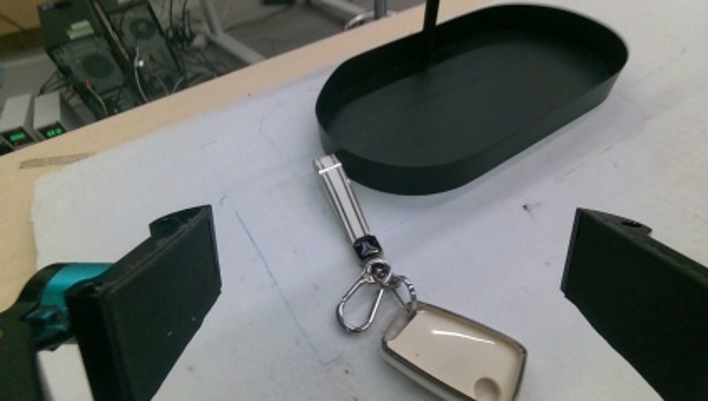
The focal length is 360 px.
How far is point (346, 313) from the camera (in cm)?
21.1
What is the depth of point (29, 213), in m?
0.294
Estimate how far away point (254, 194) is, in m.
0.272
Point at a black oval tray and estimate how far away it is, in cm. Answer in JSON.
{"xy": [441, 102], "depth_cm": 32.9}
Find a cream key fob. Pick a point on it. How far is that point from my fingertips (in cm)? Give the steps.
Where the fingertips would meet: at (385, 224), depth: about 11.4 cm
Cream key fob: at (453, 355), depth: about 18.0 cm
Forward = object depth - fingertip depth = 18.0 - 11.4 = 6.6 cm
Right of the fingertips: about 4.0 cm
Down from the fingertips: about 6.9 cm
Distance = sqrt(forward^2 + right^2 + down^2) = sqrt(6.6^2 + 4.0^2 + 6.9^2) = 10.4 cm
